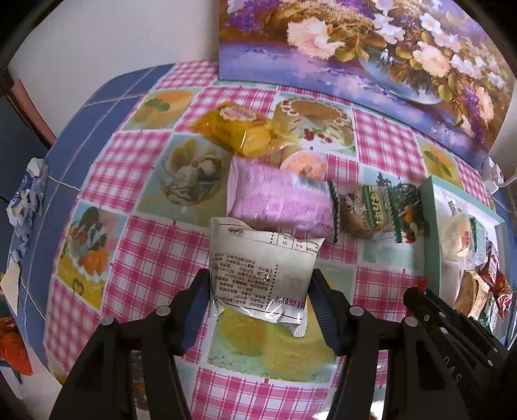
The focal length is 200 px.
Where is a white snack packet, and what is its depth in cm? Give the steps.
Pixel: (261, 268)
Edges: (209, 264), (308, 287)
Size in the image = sqrt((308 - 209)^2 + (287 - 264)^2) = 102 px
Physical size: about 5.8 cm
Distance = focal length * physical size / size in the image = 200 * 5.8 / 102 = 11.4 cm
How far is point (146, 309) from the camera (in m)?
0.16
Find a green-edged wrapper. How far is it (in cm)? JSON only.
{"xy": [365, 210], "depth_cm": 17.0}
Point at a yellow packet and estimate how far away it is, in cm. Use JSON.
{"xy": [235, 129], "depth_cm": 17.8}
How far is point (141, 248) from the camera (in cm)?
18.1
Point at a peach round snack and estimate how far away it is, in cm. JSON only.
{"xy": [303, 164], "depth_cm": 17.6}
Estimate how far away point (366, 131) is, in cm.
23.8
